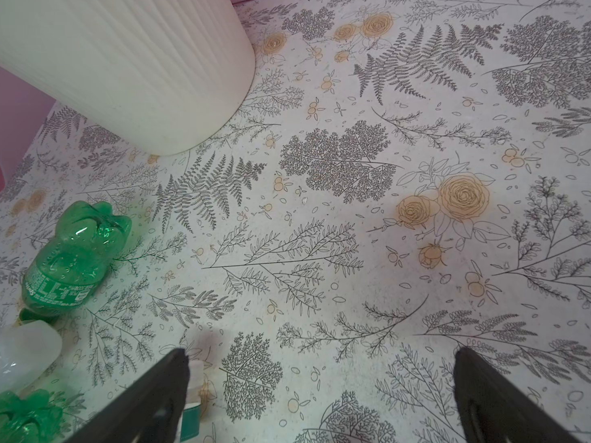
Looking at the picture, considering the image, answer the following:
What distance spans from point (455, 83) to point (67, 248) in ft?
1.38

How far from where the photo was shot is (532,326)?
17.3 cm

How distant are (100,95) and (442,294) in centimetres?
35.9

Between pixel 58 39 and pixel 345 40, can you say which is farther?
pixel 345 40

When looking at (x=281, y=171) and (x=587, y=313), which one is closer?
(x=587, y=313)

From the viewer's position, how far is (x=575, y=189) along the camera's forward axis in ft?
0.61

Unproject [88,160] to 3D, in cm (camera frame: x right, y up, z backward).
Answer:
(-32.6, 9.2, -46.3)

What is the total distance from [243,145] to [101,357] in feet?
0.86

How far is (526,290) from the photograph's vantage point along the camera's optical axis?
181 mm

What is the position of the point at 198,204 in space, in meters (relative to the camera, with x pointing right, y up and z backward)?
(-0.112, 0.020, -0.335)

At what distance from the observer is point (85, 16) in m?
0.23

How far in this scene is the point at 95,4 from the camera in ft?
0.74

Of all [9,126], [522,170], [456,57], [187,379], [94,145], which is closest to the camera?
[187,379]

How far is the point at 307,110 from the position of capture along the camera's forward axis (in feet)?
1.05

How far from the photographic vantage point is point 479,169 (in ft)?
0.72

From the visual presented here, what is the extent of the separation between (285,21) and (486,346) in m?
0.44

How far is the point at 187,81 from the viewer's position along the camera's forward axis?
0.30 m

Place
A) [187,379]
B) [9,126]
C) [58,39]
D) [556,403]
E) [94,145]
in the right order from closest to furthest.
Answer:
[187,379] → [556,403] → [58,39] → [94,145] → [9,126]

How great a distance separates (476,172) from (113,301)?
15.68 inches

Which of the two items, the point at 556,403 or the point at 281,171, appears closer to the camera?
the point at 556,403

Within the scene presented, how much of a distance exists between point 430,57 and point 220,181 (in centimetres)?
27.1

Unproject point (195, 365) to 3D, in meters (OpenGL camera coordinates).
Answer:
(-0.079, -0.109, -0.235)

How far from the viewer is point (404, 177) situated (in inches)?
9.61
